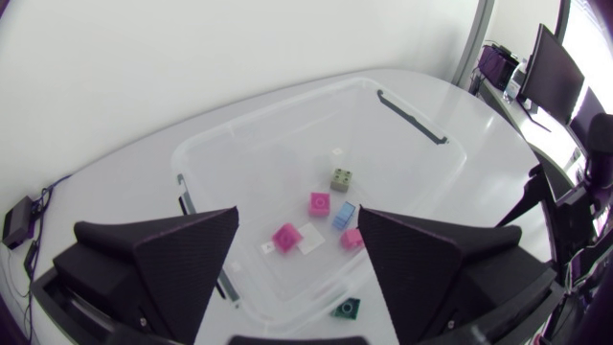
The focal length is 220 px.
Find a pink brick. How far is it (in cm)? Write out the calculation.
Pixel: (285, 238)
Edges: (278, 230), (294, 247)
Size in the image = √((294 - 278)² + (247 - 230)²) = 23 px
Real size ≈ 3.3 cm
Depth = focal length × real size / size in the image = 220 × 3.3 / 23 = 31.6 cm
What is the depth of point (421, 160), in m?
0.284
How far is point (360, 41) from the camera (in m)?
0.622
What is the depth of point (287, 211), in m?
0.344
